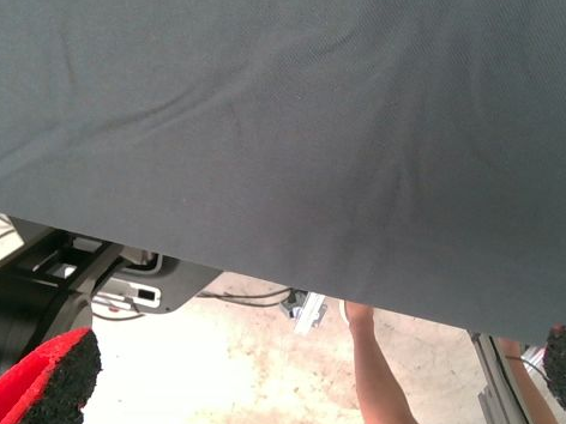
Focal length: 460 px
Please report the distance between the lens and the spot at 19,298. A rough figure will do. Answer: 49 cm
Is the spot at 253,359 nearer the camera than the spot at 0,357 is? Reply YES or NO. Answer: NO
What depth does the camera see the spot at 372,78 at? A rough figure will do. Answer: 20 cm
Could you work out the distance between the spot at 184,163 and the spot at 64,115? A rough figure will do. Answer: 6 cm
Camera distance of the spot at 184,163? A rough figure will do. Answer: 23 cm
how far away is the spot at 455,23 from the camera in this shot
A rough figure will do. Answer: 19 cm
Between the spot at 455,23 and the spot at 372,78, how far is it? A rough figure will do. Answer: 4 cm
